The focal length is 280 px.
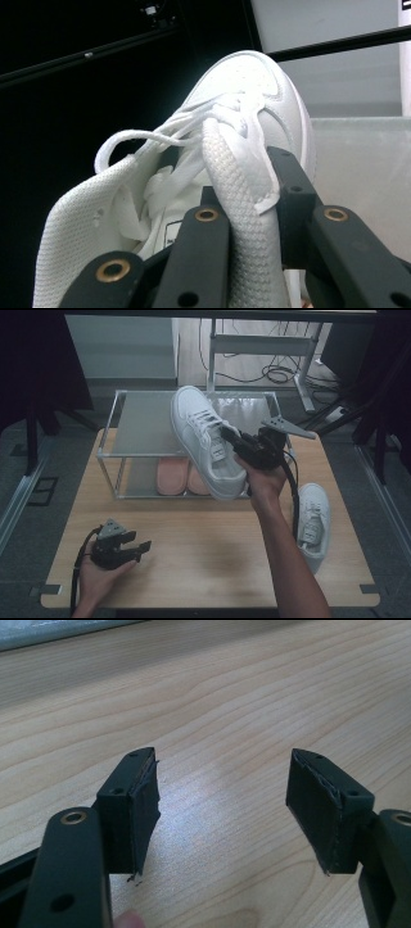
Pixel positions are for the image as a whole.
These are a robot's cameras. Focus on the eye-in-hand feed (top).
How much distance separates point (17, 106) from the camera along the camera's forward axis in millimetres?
994

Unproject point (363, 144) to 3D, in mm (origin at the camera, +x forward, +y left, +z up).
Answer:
(303, -180, 11)

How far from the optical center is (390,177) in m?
0.241

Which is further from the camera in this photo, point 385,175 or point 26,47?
point 26,47

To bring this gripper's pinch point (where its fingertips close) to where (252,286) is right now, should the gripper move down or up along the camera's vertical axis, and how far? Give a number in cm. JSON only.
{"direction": "down", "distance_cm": 2.7}

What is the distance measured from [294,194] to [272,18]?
1.787 metres

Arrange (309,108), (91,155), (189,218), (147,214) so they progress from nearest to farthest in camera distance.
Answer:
(189,218)
(147,214)
(91,155)
(309,108)

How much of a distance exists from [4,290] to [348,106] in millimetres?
1781

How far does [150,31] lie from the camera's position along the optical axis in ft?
4.219

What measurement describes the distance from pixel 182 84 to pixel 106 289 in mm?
1410

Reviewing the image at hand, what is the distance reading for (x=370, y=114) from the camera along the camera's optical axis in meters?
1.501

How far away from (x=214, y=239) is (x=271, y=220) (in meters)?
0.020

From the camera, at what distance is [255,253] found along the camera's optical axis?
71 mm

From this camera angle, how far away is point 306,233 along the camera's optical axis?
0.246ft

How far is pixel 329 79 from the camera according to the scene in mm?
1571

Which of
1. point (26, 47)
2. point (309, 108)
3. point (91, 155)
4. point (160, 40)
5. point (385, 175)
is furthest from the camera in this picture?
point (309, 108)

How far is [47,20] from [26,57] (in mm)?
160

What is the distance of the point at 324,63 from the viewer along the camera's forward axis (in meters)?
1.551

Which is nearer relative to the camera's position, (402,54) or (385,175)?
(385,175)

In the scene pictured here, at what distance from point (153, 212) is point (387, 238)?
6.70 inches

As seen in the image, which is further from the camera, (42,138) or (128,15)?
(128,15)

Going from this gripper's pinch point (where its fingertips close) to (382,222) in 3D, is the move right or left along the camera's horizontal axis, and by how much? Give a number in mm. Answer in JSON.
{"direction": "right", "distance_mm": 117}

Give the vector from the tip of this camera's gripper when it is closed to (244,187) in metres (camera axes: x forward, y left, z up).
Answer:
(-0.033, 0.008, -0.003)

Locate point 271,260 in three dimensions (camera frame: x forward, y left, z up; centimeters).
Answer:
(7.0, -1.7, -2.7)

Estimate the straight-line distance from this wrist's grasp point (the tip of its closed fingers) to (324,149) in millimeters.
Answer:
245

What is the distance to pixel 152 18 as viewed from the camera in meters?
1.301

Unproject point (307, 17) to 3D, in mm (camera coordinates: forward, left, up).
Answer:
(1482, -562, 753)
